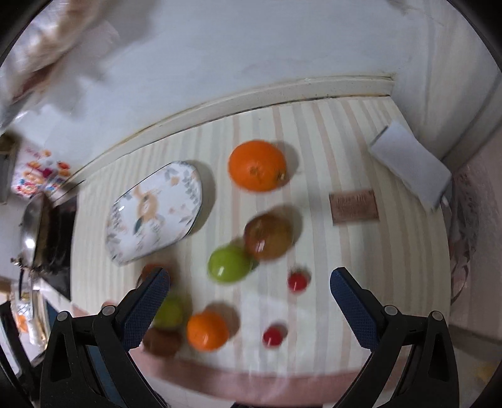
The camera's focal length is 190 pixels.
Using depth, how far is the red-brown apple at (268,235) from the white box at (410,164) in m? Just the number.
0.255
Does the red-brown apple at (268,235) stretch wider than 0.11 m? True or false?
False
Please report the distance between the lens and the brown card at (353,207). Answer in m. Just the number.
0.250
